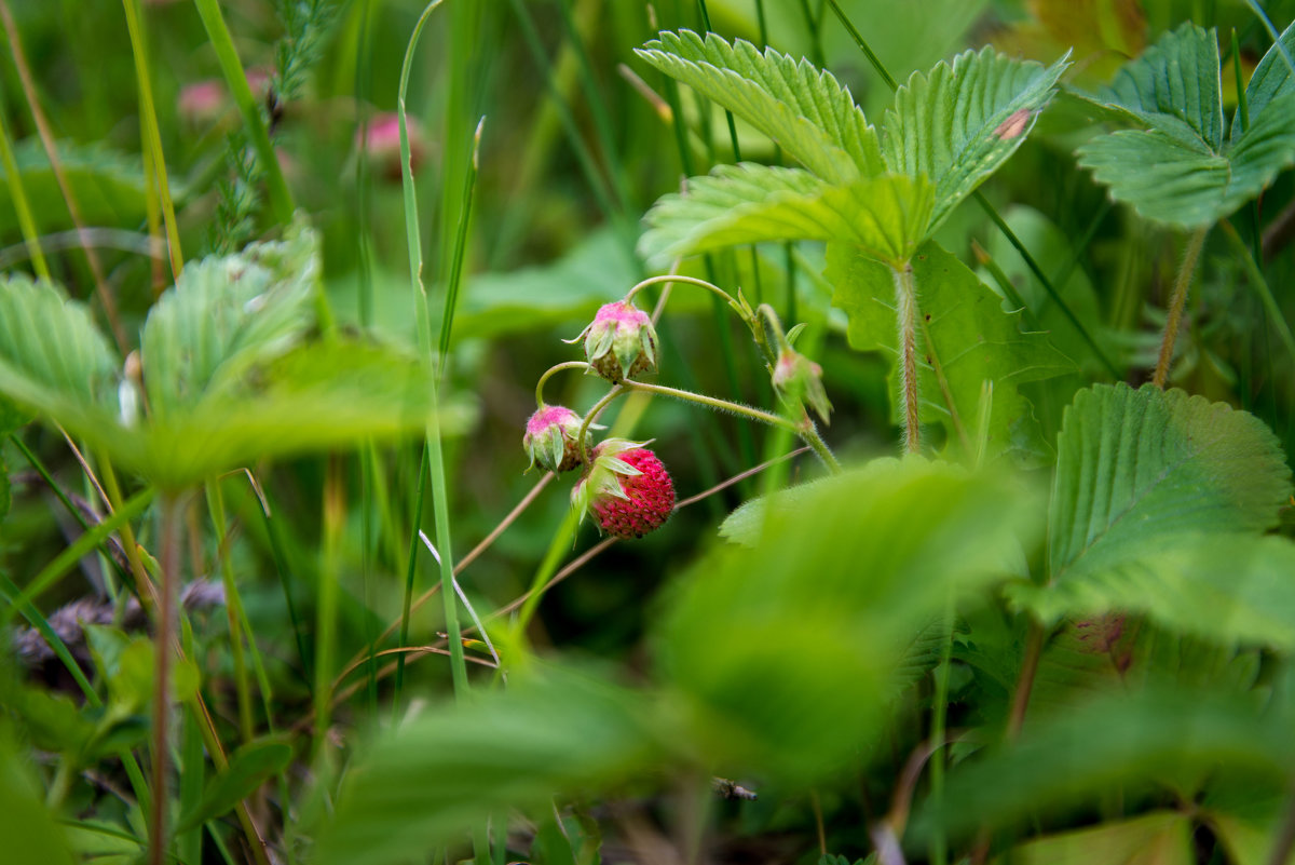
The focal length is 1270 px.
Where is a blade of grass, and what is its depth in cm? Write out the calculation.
Pixel: (410, 576)
Edges: (393, 710), (423, 446)
Apparent span = sqrt((423 - 393)**2 + (710 - 446)**2) = 266 px
Real span ~ 4.1 cm
Depth = focal length * real span / apparent span = 1270 * 4.1 / 266 = 19.6 cm
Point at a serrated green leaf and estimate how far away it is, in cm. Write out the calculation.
Pixel: (840, 606)
Edges: (694, 730), (992, 480)
Apparent span = sqrt((992 - 694)**2 + (730 - 480)**2) = 389 px
Real span ~ 4.0 cm
Depth = focal length * real span / apparent span = 1270 * 4.0 / 389 = 13.1 cm
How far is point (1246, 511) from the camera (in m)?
0.162
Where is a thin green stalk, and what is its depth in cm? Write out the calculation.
Pixel: (328, 604)
Edges: (325, 765), (336, 456)
Apparent span = sqrt((336 - 325)**2 + (765 - 456)**2) = 309 px
Real span ~ 5.5 cm
Depth = focal length * real span / apparent span = 1270 * 5.5 / 309 = 22.6 cm
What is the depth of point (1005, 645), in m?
0.178
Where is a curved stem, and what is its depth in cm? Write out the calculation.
Pixel: (747, 411)
Edges: (626, 381), (837, 463)
Apparent span = sqrt((837 - 626)**2 + (463 - 381)**2) = 226 px
Real span ~ 3.3 cm
Depth = focal length * real span / apparent span = 1270 * 3.3 / 226 = 18.5 cm
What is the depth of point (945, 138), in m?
0.180
